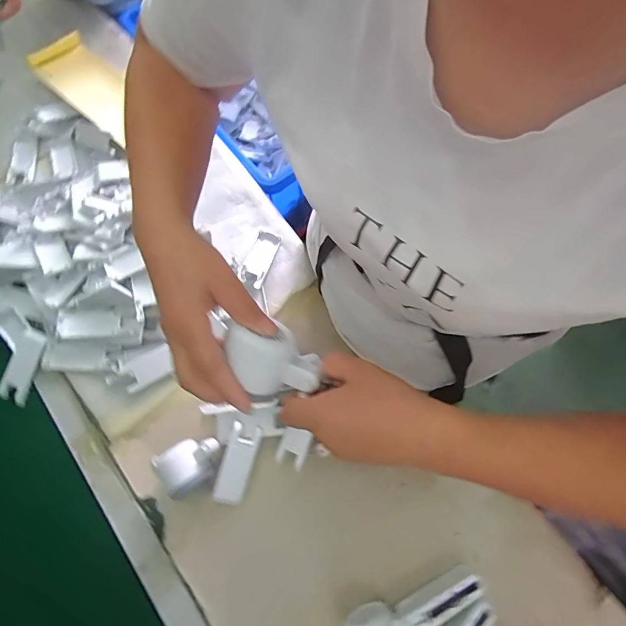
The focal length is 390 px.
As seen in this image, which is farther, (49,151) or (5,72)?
(5,72)

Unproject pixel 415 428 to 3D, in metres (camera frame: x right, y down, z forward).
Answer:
(0.070, 0.079, 0.265)

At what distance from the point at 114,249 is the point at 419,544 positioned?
1.901 feet

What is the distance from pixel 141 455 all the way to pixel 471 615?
0.446 m

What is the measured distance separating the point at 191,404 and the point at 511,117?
517 mm

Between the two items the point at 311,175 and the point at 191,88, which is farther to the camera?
the point at 191,88

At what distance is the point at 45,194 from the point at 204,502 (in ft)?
1.733

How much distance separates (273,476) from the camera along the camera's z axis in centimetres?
52.4

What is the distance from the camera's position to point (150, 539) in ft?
1.662

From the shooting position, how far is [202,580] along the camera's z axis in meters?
0.490

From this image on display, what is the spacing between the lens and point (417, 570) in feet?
1.578

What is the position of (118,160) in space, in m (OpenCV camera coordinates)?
(-0.328, -0.257, 0.644)

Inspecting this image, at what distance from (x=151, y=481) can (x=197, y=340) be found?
343 mm

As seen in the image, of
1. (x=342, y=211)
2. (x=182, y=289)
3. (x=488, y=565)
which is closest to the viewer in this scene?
(x=342, y=211)

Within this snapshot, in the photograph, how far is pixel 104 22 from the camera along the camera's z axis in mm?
764

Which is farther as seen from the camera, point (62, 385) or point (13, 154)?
point (13, 154)

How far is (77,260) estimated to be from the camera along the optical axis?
0.558 metres

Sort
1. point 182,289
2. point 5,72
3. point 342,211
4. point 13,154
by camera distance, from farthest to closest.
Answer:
point 5,72
point 13,154
point 182,289
point 342,211

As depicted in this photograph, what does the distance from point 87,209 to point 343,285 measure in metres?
0.419

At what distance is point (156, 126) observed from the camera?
0.315m

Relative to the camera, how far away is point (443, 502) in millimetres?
505

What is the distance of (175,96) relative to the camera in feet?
1.062

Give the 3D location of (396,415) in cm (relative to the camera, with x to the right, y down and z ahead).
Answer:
(5.8, 7.0, 26.7)
